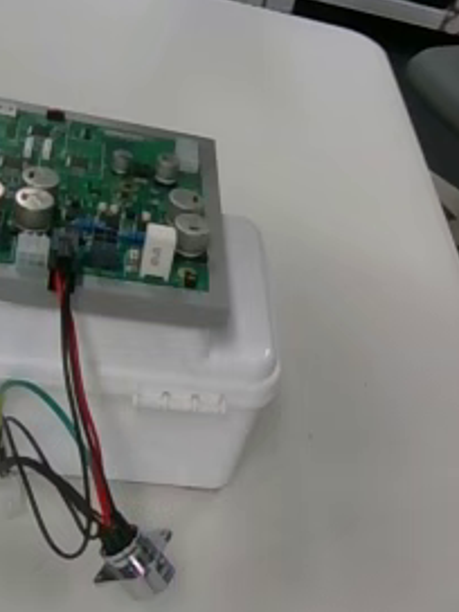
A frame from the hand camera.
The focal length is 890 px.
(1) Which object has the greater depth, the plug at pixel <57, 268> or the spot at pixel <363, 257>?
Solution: spot at pixel <363, 257>
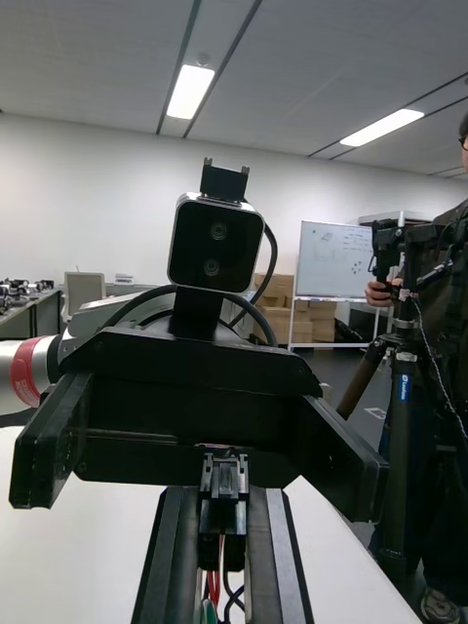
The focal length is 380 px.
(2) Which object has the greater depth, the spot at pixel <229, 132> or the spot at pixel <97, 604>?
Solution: spot at pixel <229, 132>
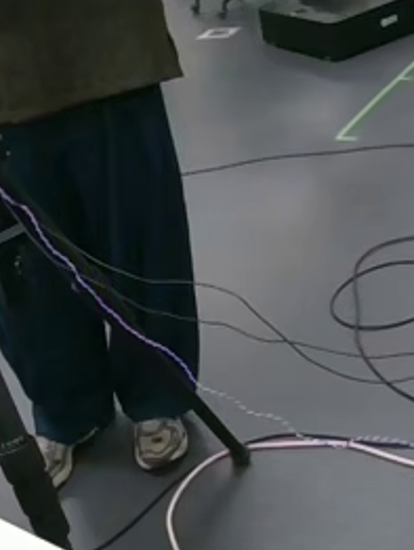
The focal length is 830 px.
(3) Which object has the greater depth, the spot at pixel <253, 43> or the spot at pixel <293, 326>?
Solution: spot at pixel <253, 43>
